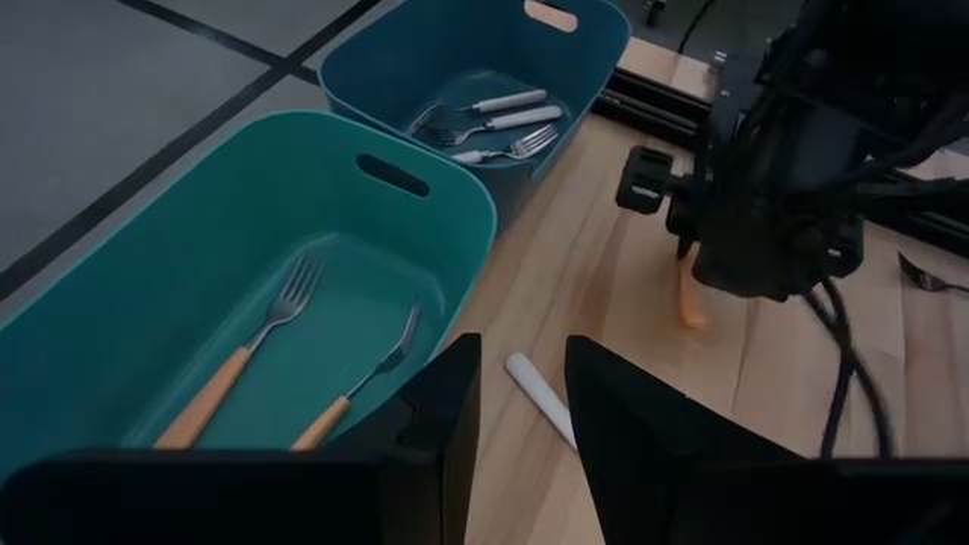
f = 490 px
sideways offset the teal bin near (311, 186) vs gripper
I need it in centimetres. left 14.8
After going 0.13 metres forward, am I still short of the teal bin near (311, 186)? yes
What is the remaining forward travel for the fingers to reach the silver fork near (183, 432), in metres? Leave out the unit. 0.164
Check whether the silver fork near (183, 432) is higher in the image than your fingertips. no
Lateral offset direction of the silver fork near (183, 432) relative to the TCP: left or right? left
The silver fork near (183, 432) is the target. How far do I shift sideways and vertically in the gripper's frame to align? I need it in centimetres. left 20.8; down 14.6
